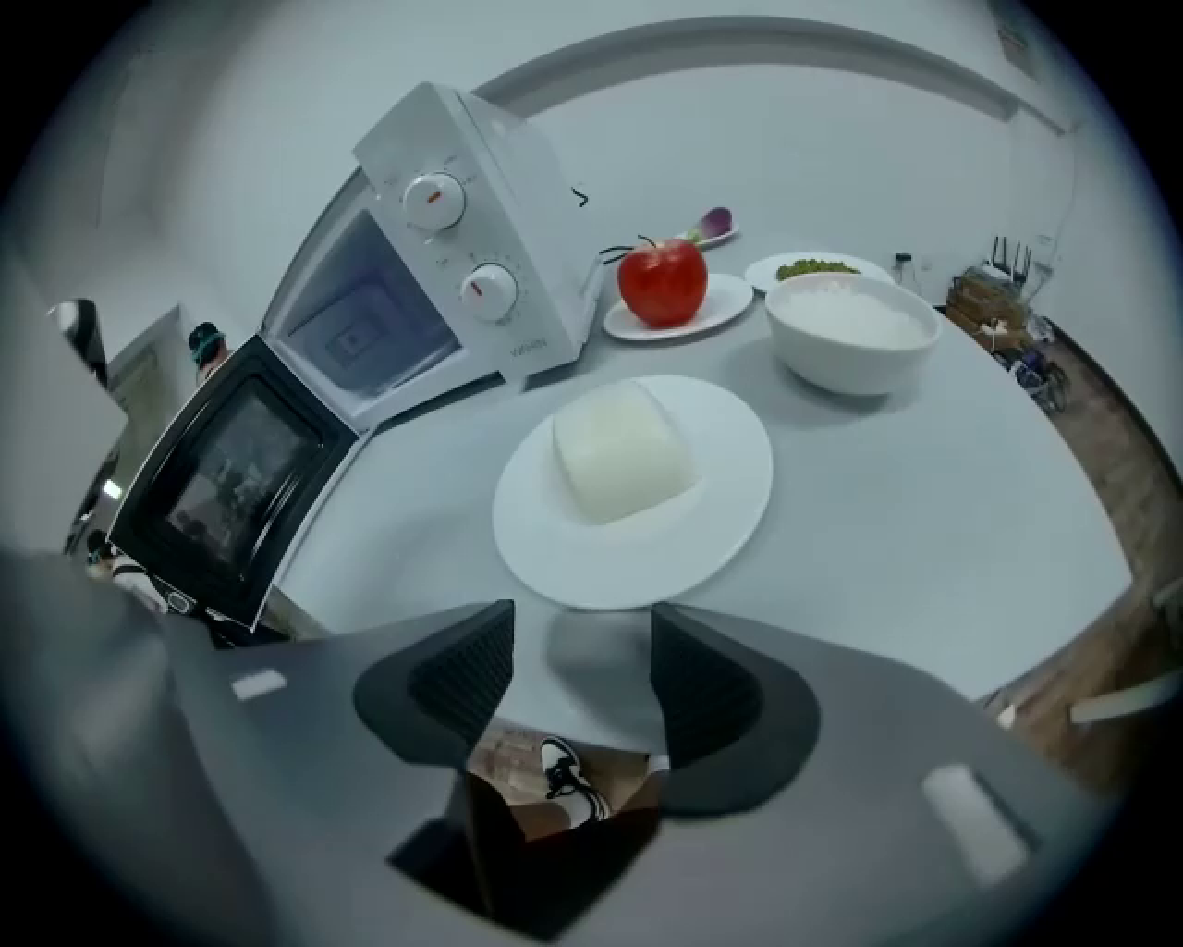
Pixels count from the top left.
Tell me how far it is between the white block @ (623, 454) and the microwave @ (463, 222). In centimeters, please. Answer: 19.4
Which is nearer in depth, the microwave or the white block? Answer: white block
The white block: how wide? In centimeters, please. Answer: 5.5
